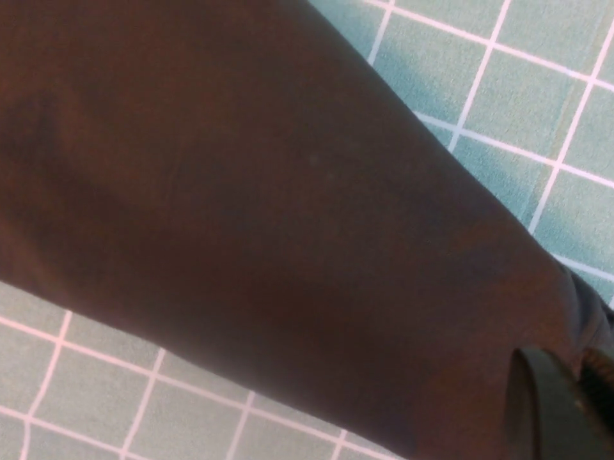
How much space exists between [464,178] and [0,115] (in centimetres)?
20.3

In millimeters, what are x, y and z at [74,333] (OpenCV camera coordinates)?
(-108, 49, 283)

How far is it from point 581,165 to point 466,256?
67mm

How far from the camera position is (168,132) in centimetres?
26.0

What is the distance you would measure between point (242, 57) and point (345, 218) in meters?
0.08

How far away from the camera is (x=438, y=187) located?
0.24 metres

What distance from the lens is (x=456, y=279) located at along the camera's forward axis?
248 millimetres

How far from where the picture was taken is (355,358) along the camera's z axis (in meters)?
0.26

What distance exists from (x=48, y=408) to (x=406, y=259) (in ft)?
0.60

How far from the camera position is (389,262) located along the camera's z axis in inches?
9.89

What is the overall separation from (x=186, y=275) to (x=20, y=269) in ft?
0.25

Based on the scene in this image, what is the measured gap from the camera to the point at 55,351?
0.28m

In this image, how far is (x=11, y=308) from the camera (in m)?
0.29

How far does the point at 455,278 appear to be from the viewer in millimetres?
248

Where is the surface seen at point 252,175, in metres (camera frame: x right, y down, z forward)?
(-0.024, -0.024, 0.258)

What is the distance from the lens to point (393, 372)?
0.845 ft

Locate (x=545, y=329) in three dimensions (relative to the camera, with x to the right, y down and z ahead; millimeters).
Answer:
(102, 43, 242)

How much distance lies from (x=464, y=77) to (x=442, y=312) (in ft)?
0.34
